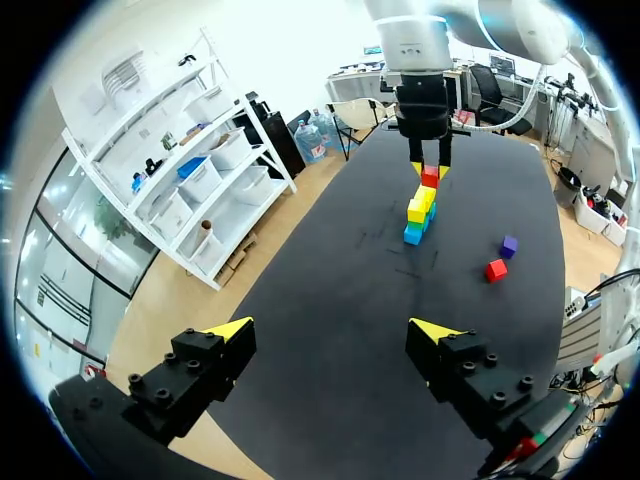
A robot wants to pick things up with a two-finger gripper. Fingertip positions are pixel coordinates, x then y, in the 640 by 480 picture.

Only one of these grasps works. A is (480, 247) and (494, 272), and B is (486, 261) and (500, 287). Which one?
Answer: B

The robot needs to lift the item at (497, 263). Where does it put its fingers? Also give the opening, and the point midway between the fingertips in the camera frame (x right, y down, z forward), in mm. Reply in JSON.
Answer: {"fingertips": [[479, 275], [508, 270]], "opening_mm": 71, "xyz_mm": [311, 53, 306]}

